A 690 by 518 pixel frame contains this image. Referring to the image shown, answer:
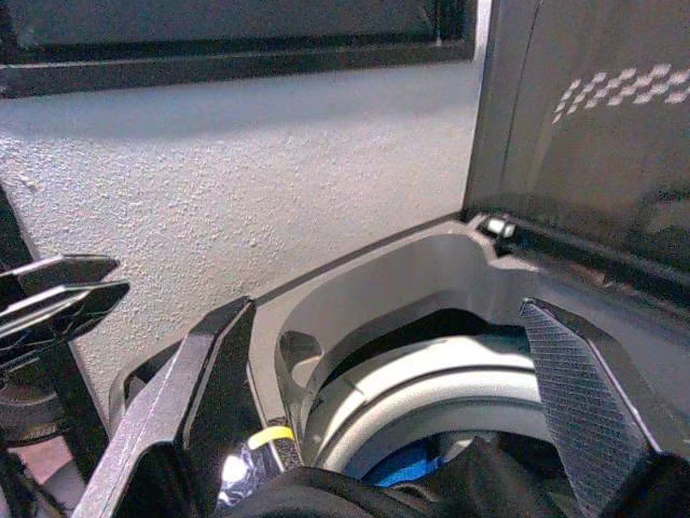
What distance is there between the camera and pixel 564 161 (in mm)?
349

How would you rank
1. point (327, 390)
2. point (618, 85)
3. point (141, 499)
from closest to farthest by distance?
point (141, 499) → point (618, 85) → point (327, 390)

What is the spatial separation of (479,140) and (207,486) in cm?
39.1

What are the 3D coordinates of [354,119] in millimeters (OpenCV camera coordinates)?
(12, -178, 576)

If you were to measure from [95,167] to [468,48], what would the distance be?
0.52 meters

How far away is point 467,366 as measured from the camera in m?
0.45

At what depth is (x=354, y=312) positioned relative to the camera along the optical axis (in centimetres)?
40.8

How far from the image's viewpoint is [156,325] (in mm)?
508

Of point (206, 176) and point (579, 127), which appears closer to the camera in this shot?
point (579, 127)

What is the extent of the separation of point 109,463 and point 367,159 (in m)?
0.57

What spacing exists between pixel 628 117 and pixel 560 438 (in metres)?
0.29

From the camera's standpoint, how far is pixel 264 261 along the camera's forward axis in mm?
557

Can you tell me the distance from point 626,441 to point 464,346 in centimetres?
39.4

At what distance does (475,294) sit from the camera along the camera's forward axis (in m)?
0.42

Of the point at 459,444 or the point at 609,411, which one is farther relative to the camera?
the point at 459,444

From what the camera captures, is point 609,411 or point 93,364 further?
point 93,364

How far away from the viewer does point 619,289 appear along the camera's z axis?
13.25 inches

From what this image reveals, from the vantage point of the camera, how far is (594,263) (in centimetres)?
35.0

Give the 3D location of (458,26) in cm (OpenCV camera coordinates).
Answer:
(16.0, -31.9, 61.0)

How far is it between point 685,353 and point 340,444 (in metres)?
0.29

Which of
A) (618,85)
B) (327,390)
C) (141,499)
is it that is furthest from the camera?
(327,390)

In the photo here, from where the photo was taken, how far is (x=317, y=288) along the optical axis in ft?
1.26

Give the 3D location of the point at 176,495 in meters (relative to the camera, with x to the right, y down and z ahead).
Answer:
(-0.028, 0.040, 0.072)
